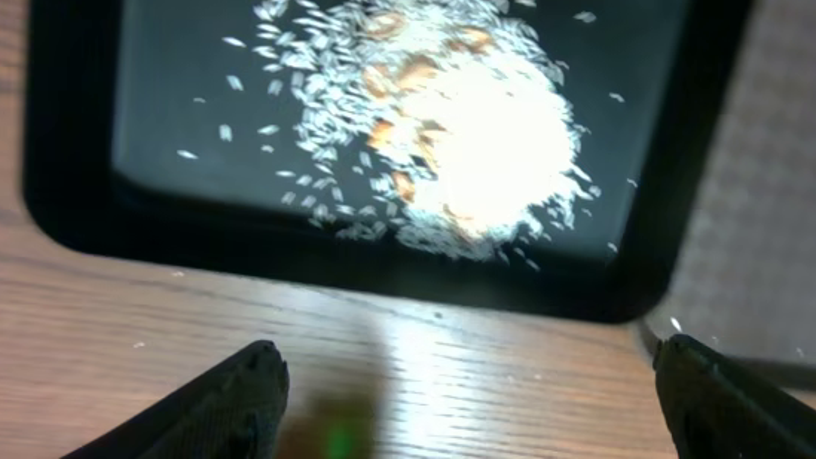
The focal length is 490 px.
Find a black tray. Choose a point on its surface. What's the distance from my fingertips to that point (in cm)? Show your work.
Where the fingertips would meet: pixel (461, 363), depth ≈ 9.5 cm
Black tray: pixel (76, 103), depth ≈ 19.2 cm
Ahead = object depth − fingertip depth = 19.2 − 9.5 = 9.7 cm
Right of the fingertips ≈ -15.5 cm
Down from the fingertips ≈ -7.0 cm
Straight-line distance = √(ahead² + right² + down²) = √(9.7² + (-15.5)² + (-7.0)²) = 19.6 cm
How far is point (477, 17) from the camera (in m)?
0.222
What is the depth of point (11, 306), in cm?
22.5
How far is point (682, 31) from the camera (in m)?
0.236
